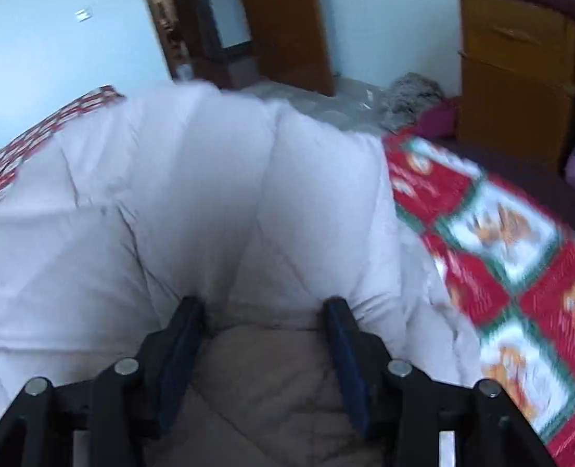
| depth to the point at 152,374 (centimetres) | 7.8 |
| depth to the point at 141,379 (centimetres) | 7.5 |
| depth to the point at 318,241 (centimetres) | 13.3 |
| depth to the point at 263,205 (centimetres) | 13.7 |
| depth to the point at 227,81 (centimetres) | 265.1 |
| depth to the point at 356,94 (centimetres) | 175.8 |
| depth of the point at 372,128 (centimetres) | 150.2 |
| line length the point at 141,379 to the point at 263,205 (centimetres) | 8.6 |
